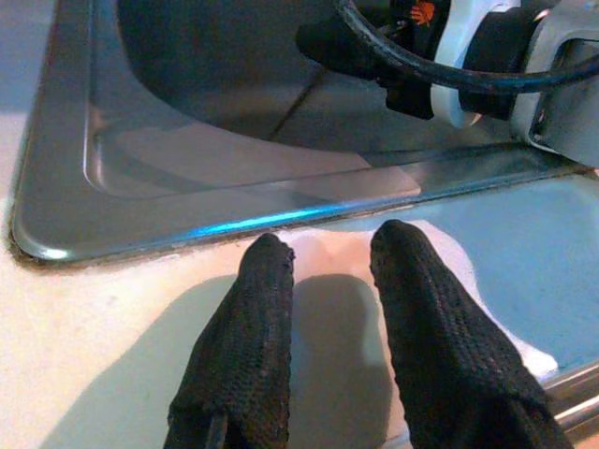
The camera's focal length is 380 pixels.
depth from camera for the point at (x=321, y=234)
5.1 inches.
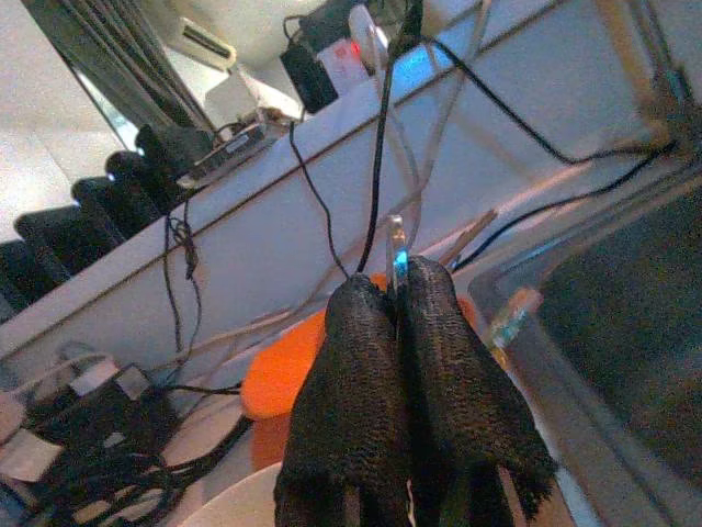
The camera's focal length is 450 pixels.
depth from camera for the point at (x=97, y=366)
20.4 inches.
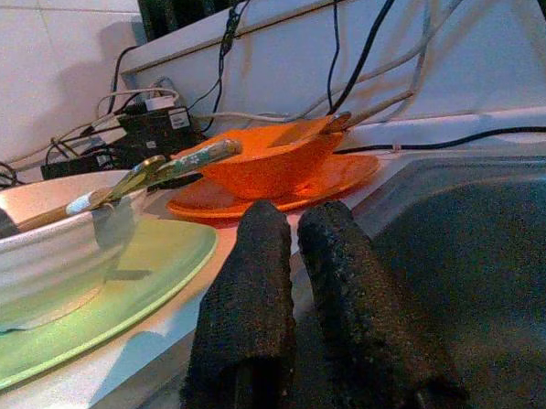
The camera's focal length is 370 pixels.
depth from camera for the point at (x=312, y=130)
17.0 inches.
